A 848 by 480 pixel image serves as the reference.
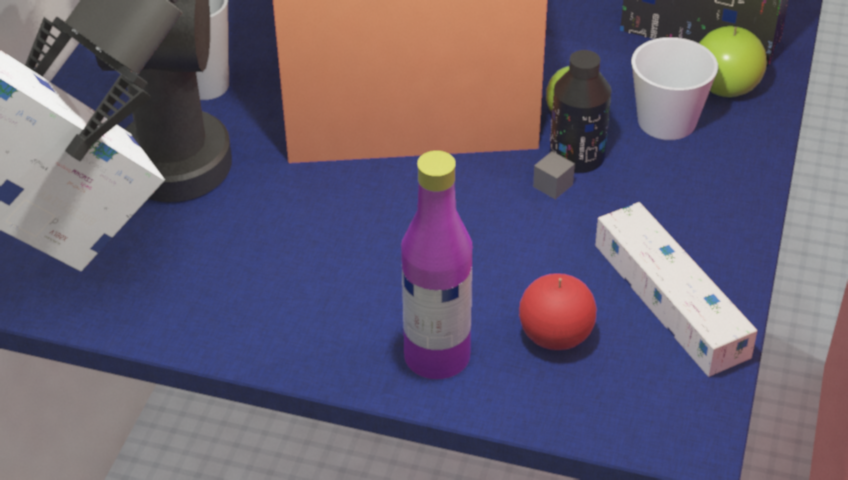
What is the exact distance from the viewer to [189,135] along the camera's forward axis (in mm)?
1493

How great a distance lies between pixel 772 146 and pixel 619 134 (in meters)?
0.16

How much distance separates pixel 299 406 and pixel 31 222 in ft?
1.19

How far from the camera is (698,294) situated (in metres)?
1.36

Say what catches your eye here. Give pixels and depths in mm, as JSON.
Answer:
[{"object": "cube", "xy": [553, 175], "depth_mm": 1496}, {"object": "bottle", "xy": [436, 275], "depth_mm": 1252}]

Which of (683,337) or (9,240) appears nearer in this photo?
(683,337)

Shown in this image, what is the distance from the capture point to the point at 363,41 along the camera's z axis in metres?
1.46

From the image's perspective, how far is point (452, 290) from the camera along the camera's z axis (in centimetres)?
126.9

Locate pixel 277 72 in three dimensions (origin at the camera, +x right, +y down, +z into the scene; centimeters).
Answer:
(-16.2, -18.6, 166.5)

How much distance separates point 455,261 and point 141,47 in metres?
0.34

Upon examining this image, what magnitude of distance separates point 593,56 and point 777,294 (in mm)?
1170

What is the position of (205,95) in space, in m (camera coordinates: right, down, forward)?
(-0.237, -0.156, 1.628)

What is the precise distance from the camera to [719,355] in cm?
132.9

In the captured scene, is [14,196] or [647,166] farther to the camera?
[647,166]

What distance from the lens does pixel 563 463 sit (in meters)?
1.29

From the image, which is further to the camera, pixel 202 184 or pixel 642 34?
pixel 642 34

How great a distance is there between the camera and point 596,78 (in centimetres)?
147.9

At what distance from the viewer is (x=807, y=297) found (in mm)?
2526
